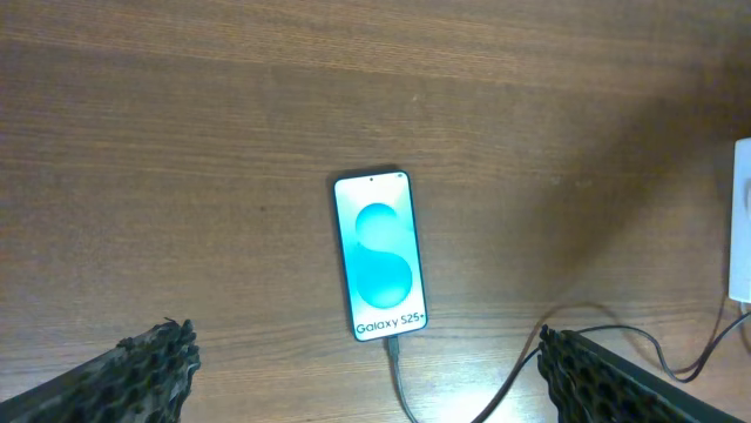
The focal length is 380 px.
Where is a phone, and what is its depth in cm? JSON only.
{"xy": [371, 195], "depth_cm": 36.3}
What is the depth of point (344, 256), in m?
0.361
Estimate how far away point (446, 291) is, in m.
0.393
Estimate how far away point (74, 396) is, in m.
0.060
